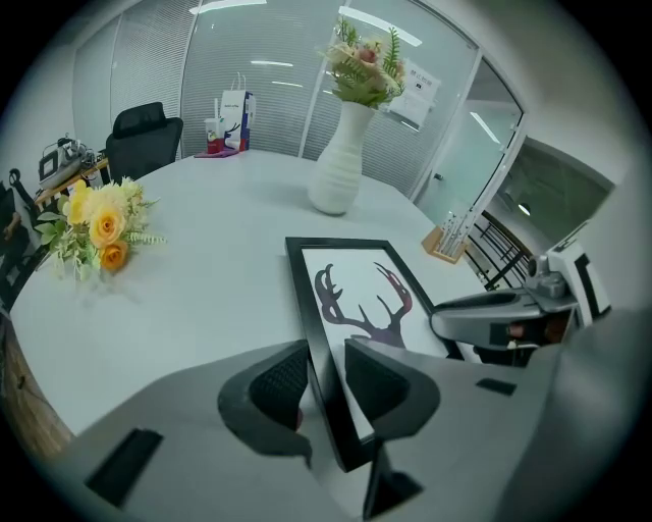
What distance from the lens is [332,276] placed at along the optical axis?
0.163 meters

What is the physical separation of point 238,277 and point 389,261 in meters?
0.191

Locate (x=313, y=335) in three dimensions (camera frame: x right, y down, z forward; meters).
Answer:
(-0.010, 0.062, 0.121)

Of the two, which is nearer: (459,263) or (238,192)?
(238,192)

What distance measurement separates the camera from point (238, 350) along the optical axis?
0.342 feet

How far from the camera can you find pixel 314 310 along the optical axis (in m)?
0.135

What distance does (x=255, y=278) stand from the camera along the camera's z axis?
0.156 metres

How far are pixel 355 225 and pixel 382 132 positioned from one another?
1214mm

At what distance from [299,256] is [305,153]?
126.6 cm

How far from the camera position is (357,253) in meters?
0.199

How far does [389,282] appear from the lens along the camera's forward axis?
178mm

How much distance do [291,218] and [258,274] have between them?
134 millimetres

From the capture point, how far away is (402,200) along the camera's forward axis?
629 millimetres

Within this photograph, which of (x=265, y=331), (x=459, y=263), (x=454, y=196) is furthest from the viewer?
(x=454, y=196)

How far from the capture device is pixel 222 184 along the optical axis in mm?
300

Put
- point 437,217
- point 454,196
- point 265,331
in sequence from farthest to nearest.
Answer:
point 437,217 → point 454,196 → point 265,331

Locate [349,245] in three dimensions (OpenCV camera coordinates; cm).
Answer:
(3.2, -2.2, 20.0)

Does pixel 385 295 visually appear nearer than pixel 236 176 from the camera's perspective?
Yes

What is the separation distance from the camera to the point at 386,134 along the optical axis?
961mm

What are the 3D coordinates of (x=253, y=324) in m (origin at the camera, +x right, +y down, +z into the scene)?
(-0.064, 0.055, 0.123)

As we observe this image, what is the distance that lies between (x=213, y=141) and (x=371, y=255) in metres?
0.711

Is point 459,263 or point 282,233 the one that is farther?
point 459,263

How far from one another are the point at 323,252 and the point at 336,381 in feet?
0.444
